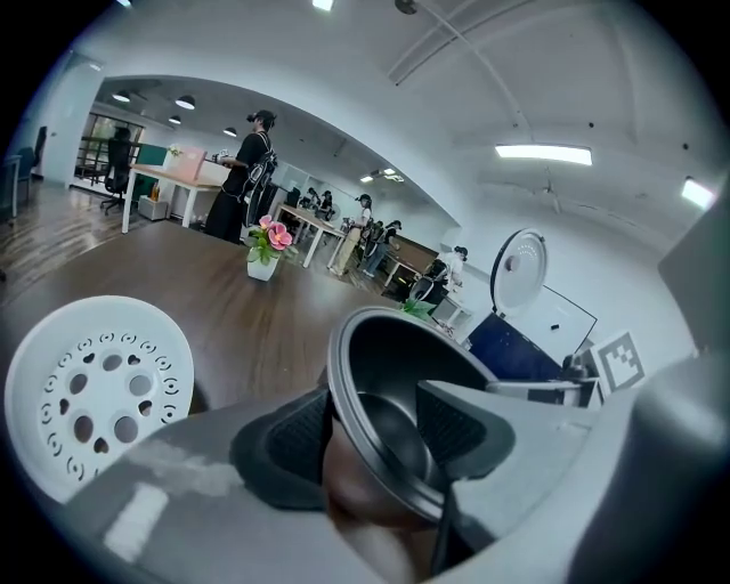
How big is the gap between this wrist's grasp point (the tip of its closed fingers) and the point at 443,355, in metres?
0.161

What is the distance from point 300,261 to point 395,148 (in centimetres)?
239.4

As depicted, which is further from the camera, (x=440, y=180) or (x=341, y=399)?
(x=440, y=180)

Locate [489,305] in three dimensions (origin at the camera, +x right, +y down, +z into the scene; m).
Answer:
(2.021, 0.110, 2.595)

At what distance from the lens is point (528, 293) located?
434 mm

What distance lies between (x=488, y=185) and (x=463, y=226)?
38.91 inches

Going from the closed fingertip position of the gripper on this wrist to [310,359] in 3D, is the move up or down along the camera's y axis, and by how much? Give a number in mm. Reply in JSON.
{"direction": "down", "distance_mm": 48}

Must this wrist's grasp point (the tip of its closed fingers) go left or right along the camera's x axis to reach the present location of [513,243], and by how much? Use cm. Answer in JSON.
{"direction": "right", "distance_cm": 34.6}

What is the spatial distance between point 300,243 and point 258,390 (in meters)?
4.027

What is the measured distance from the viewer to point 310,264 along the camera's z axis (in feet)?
9.569

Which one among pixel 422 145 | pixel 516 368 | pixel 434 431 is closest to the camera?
pixel 434 431

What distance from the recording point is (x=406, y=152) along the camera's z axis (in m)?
2.239

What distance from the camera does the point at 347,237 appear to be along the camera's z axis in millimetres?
2923

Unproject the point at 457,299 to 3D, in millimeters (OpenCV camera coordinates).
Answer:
(1626, 14, 3028)

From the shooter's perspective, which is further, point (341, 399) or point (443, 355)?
point (443, 355)

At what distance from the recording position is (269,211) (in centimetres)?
225.6

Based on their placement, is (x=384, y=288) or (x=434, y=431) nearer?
(x=434, y=431)

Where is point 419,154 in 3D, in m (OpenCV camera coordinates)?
(0.792, -2.388, 2.300)

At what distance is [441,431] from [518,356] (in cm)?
30.4

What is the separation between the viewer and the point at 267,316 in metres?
0.297

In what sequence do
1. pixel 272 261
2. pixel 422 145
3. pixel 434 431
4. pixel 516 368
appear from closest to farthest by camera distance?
pixel 434 431 → pixel 516 368 → pixel 272 261 → pixel 422 145

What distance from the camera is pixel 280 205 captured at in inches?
102.56

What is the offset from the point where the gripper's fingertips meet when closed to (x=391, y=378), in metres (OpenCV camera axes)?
(0.024, 0.070, 0.142)

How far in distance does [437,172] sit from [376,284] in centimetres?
259.4

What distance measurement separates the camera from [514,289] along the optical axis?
412 millimetres

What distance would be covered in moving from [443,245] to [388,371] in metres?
3.919

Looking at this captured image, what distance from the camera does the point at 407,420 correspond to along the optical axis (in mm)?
236
